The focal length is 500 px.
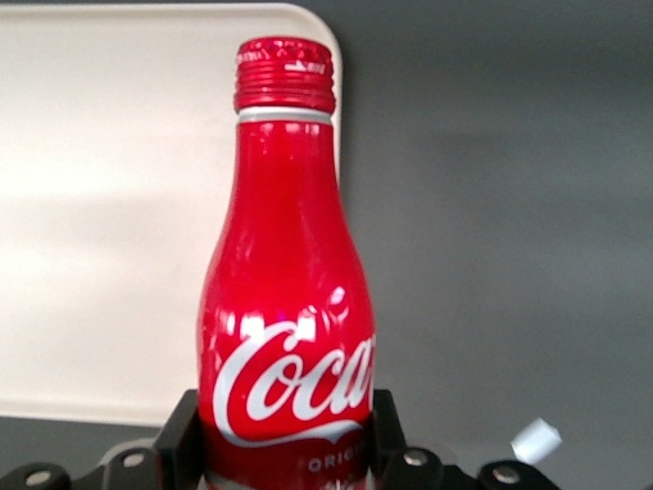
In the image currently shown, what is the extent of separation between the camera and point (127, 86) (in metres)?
0.29

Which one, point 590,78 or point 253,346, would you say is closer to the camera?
point 253,346

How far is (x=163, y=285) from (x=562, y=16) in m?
0.28

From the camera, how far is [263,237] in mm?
122

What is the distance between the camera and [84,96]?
0.30 meters

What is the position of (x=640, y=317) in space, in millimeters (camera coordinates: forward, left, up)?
(305, -192, -44)

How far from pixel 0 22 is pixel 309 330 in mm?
302

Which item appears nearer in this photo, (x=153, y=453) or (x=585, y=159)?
(x=153, y=453)

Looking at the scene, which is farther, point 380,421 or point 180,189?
point 180,189

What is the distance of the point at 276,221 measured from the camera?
0.12m

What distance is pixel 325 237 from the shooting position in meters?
0.13

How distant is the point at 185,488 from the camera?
0.12m

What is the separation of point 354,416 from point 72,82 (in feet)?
0.90

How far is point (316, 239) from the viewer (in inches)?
4.88

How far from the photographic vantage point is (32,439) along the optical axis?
34.6 cm

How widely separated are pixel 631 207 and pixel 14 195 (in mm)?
380

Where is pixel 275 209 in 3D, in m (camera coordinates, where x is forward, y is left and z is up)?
(0.123, 0.013, 0.009)

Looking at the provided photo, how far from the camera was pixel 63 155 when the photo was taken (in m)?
0.30

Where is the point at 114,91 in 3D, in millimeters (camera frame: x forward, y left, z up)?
(294, 128, 93)

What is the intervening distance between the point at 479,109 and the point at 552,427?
0.21m

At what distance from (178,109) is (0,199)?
133 mm
